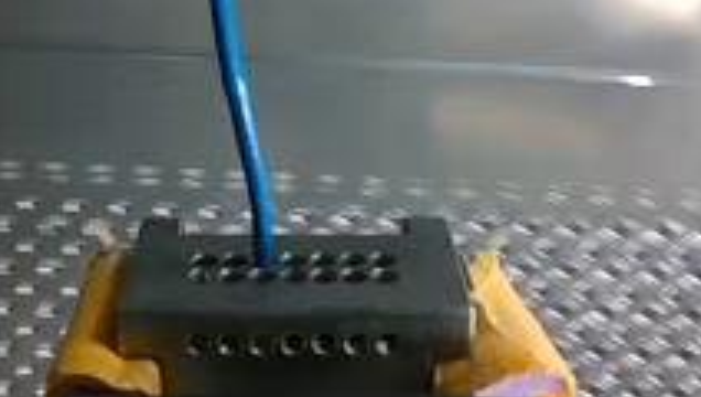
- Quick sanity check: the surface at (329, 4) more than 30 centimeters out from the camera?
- yes
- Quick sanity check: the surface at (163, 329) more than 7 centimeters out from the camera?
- yes
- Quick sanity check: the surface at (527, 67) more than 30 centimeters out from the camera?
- yes
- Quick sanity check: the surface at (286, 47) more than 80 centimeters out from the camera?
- no
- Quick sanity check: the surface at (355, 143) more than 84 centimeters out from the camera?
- no
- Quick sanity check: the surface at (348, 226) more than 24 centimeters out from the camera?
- yes
